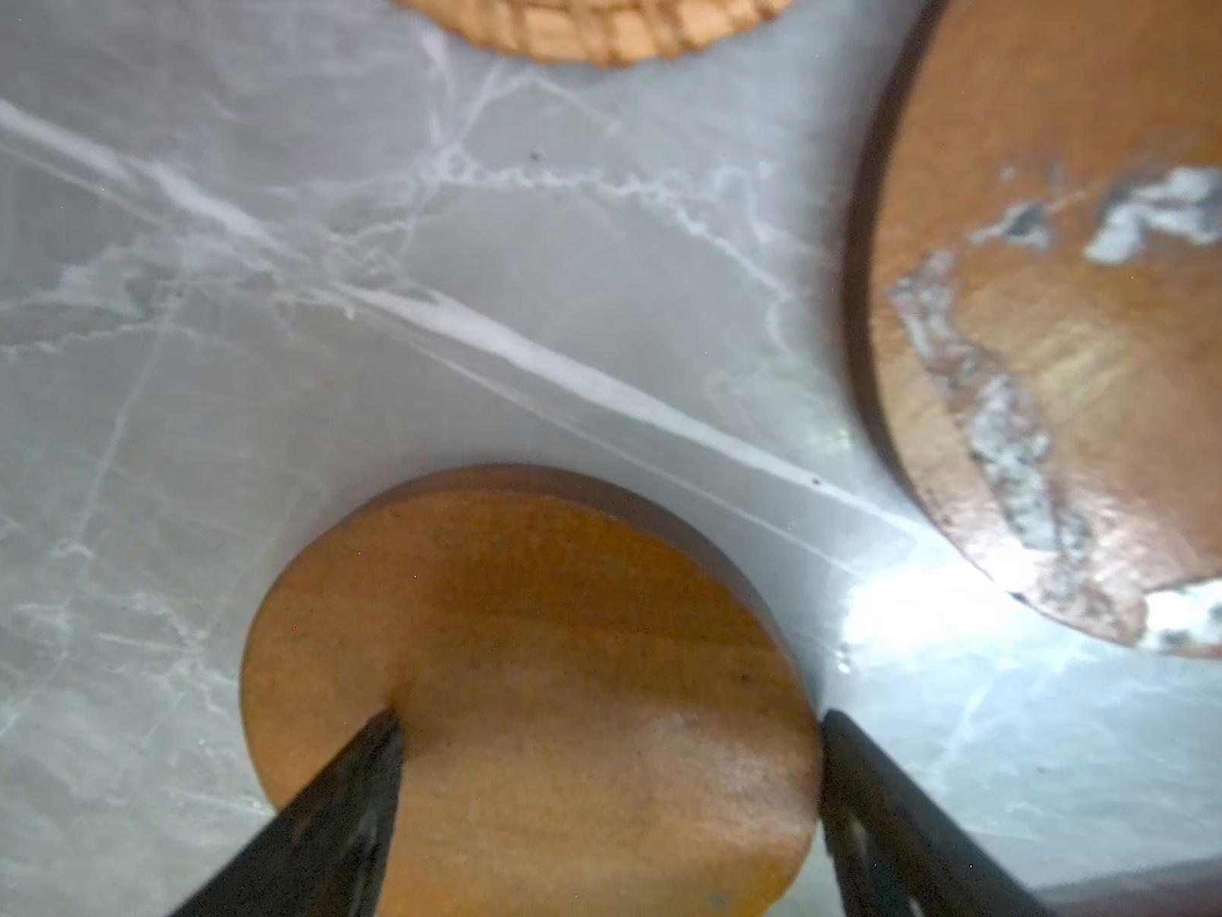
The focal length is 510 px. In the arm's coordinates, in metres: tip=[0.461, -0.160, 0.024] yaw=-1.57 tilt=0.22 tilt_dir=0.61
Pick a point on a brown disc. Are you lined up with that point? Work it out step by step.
Brown disc: pixel (594, 695)
Going straight down, the gripper lands at: (604, 746)
Offset right in the image ≈ -0.001 m
Offset up in the image ≈ 0.012 m
Image right, in the arm's axes = (cos(yaw), sin(yaw)) = (cos(-1.57), sin(-1.57)) = (0.001, -1.000)
Image up, in the arm's axes = (-sin(yaw), cos(yaw)) = (1.000, 0.001)
Move = offset right · image right + offset up · image up = -0.001 · (0.001, -1.000) + 0.012 · (1.000, 0.001) = (0.012, 0.001) m
Goal = tip + move = (0.461, -0.160) + (0.012, 0.001) = (0.473, -0.159) m
Distance to move = √(0.012² + 0.001²) = 0.012 m
Lined up (within 0.02 m)? 0.012 < 0.02, so yes
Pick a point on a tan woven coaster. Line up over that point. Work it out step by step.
Tan woven coaster: pixel (609, 33)
Going straight down, the gripper lands at: (604, 746)
Offset right in the image ≈ 0.001 m
Offset up in the image ≈ 0.104 m
Image right, in the arm's axes = (cos(yaw), sin(yaw)) = (cos(-1.57), sin(-1.57)) = (0.001, -1.000)
Image up, in the arm's axes = (-sin(yaw), cos(yaw)) = (1.000, 0.001)
Move = offset right · image right + offset up · image up = 0.001 · (0.001, -1.000) + 0.104 · (1.000, 0.001) = (0.104, -0.001) m
Goal = tip + move = (0.461, -0.160) + (0.104, -0.001) = (0.565, -0.161) m
Distance to move = √(0.104² + (-0.001)²) = 0.104 m
Lined up to begin with (within 0.02 m)? 0.104 ≥ 0.02, so no
